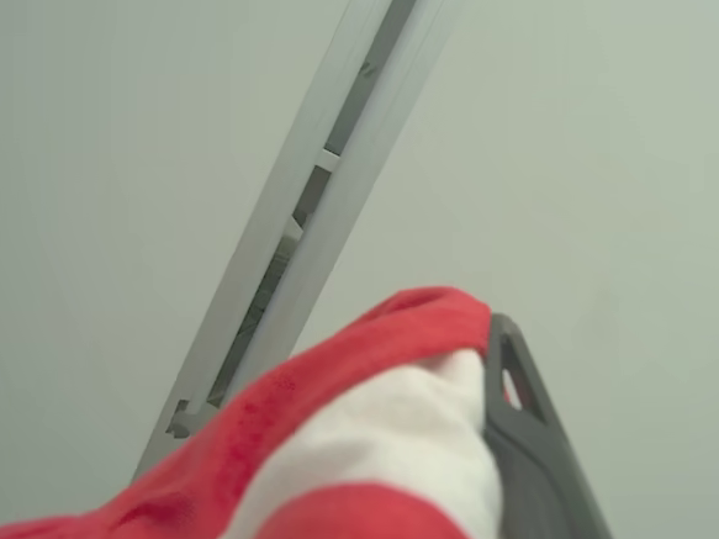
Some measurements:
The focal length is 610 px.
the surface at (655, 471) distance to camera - 0.815 meters
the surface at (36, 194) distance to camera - 0.500 meters
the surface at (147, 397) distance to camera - 0.575 meters
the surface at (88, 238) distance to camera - 0.521 meters
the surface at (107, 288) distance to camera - 0.537 meters
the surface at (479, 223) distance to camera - 0.617 meters
